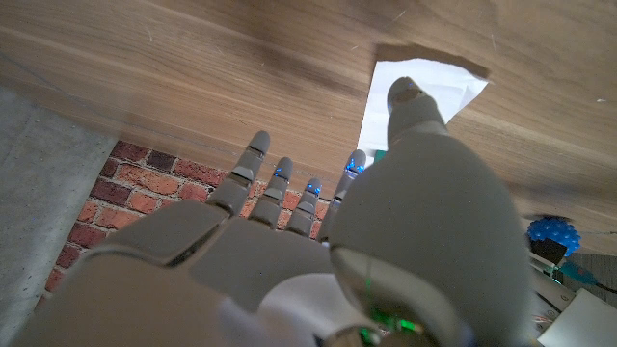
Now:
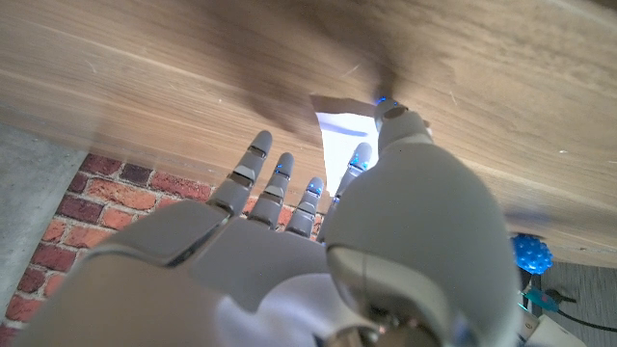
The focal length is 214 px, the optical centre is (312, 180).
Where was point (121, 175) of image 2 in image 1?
[148, 162]
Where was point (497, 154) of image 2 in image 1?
[531, 109]
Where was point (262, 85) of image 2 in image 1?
[307, 42]
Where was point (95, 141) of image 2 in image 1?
[128, 124]
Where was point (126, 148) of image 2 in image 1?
[156, 131]
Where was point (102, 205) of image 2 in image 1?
[130, 189]
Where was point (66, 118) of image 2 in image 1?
[107, 98]
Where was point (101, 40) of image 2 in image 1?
[165, 3]
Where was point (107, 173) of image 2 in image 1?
[135, 160]
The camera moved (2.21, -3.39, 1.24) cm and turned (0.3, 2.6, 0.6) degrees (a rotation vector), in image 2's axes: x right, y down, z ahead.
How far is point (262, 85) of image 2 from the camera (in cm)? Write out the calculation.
Same point in image 1: (307, 42)
Lens distortion: small, but non-square pixels can throw off triangulation
Depth ≈ 14.6 cm
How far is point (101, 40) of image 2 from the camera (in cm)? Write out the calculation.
Same point in image 1: (165, 3)
Lens distortion: small, but non-square pixels can throw off triangulation
Depth ≈ 14.1 cm
